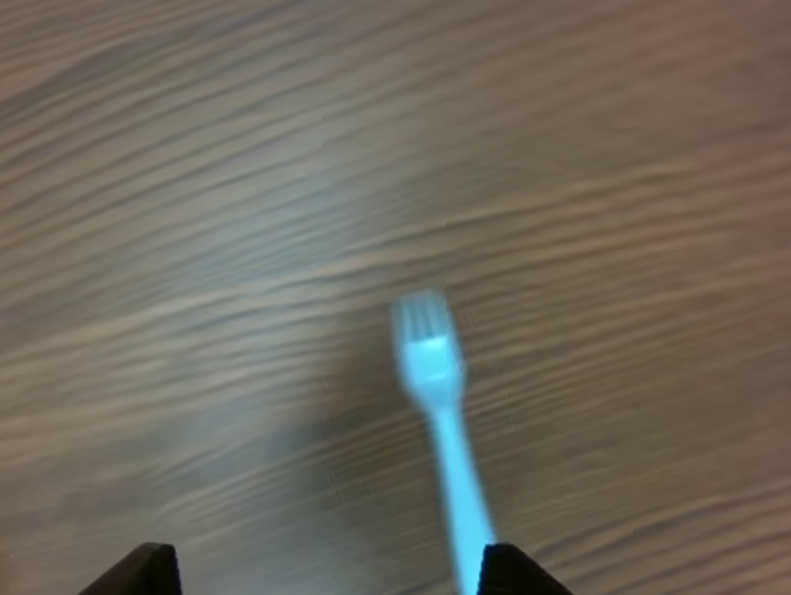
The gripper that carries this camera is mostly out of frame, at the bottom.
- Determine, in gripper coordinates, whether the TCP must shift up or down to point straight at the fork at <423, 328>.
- Down
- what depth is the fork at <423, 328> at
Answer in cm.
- 29.6 cm
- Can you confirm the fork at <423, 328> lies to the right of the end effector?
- Yes
